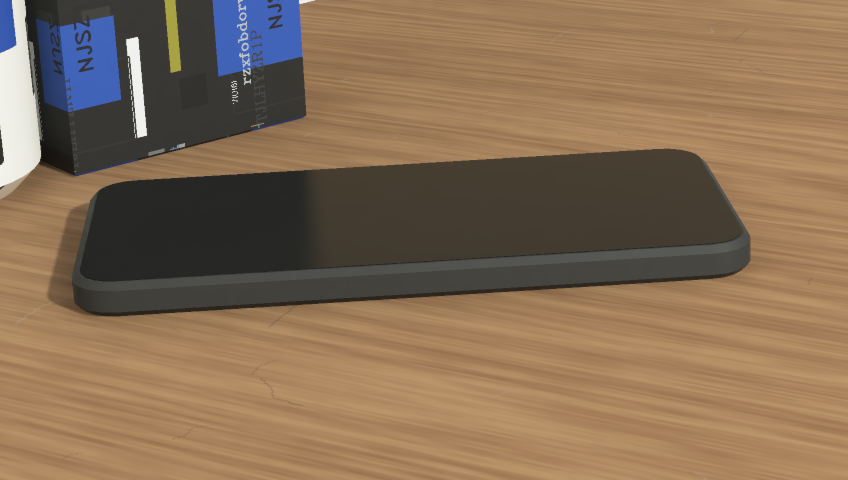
1. Which has the larger distance to the camera, the spot at (368,263) or the spot at (195,169)?
spot at (195,169)
2. how far away is the phone near (405,232) from the camera in this shot
Measure in m. Just the number.
0.496
3. Depth reading at the spot at (717,236), in m? Just the number.
0.485
4. Depth of the spot at (143,302) from the viewer, in m? Just the number.
0.476
5. Judge whether the spot at (4,150) lies more than 1 m away from the camera.
no
6. Of the spot at (746,9) and the spot at (462,174), which lies nearer to the camera?
spot at (462,174)
